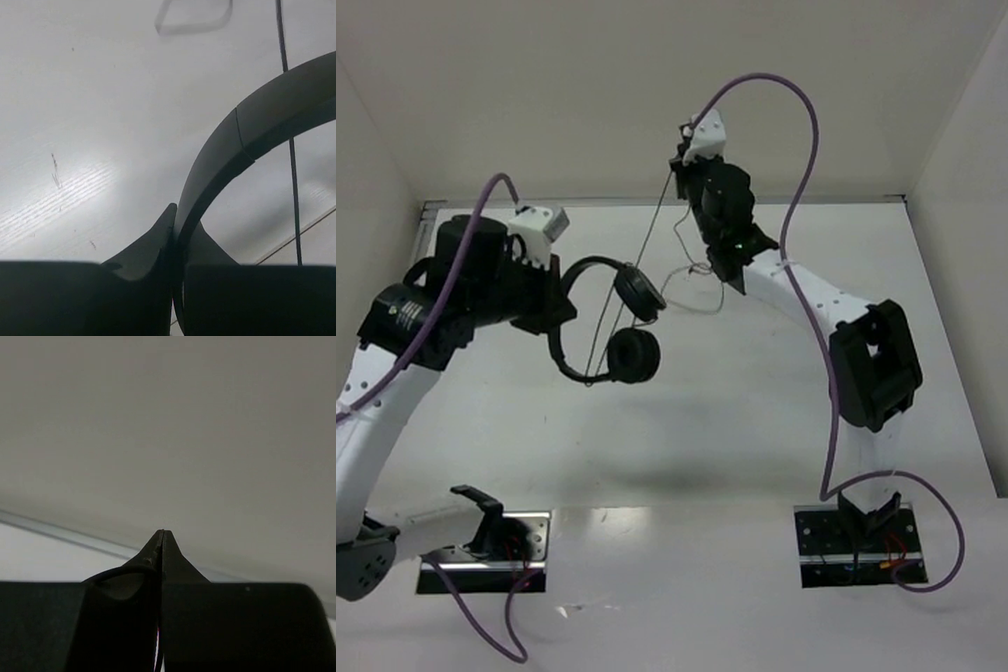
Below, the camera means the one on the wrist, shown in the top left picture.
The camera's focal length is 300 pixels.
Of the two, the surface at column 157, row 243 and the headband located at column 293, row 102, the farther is the surface at column 157, row 243.
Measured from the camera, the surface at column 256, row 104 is 8.3 cm away.
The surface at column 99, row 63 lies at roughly 44.8 cm from the camera.
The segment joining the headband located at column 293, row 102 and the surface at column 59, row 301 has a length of 6.5 cm.
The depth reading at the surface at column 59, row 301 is 3.2 cm.
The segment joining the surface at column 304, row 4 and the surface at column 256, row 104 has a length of 54.2 cm.
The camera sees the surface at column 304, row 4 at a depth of 50.5 cm.
